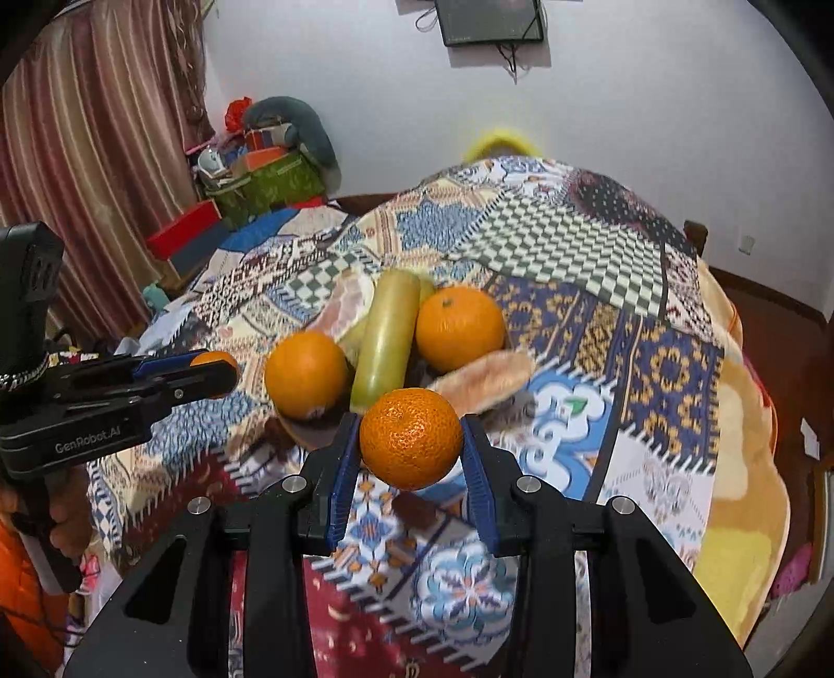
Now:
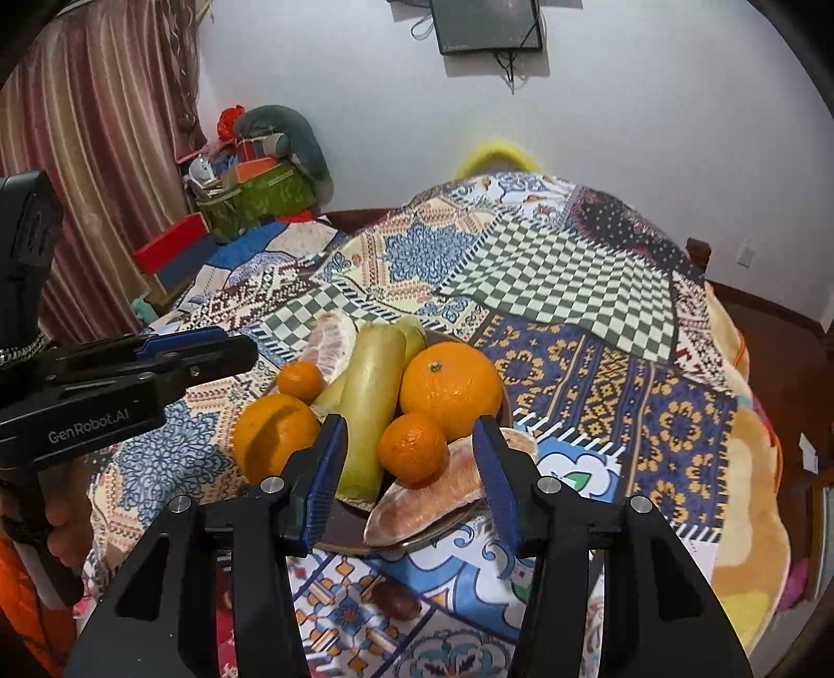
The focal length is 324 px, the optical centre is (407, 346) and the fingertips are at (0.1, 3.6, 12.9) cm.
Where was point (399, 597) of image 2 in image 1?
[417, 507]
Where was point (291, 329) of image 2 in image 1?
[312, 290]
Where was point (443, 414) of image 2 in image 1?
[454, 342]
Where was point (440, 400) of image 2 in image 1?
[451, 328]
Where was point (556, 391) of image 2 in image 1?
[553, 334]
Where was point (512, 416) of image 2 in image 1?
[514, 351]
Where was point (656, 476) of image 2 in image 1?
[648, 408]
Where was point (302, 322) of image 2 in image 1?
[322, 284]
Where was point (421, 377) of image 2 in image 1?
[435, 312]
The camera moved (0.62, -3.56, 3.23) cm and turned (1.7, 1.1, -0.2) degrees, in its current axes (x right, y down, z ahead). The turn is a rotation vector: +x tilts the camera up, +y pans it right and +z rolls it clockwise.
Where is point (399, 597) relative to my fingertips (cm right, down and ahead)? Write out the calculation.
In image 1: (417, 507)
Lens distortion: too large to triangulate
Depth ≈ 13.3 cm
Right of the camera ≈ -0.4 cm
Down from the camera ≈ 13.3 cm
Offset = (right, down, depth) - fingertips = (-0.4, 13.3, 13.3) - (0.1, 3.6, 12.9) = (-0.5, 9.7, 0.4) cm
Between the fingers? no
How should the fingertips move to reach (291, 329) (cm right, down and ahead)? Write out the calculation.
In image 1: (312, 290)
Lens distortion: small
Without the rotation = (312, 290) rotated by (-1.7, -1.1, 0.2) degrees = (306, 299)
Shift in y = 299 - 329 = -30 px
Pixels from centre = 299 - 346 = -47 px
Depth = (focal length * move down - pixels from centre * move ahead) / shift = (324 * (-3.56) - (-47) * 3.23) / (-30) = (-1153.44 - (-151.81)) / (-30) = -1001.63 / (-30) = 33.4 cm
Right of the camera ≈ -12.5 cm
Down from the camera ≈ -1.7 cm
Offset = (right, down, depth) - fingertips = (-12.5, -1.7, 33.4) - (0.1, 3.6, 12.9) = (-12.6, -5.3, 20.5) cm
Between the fingers? no
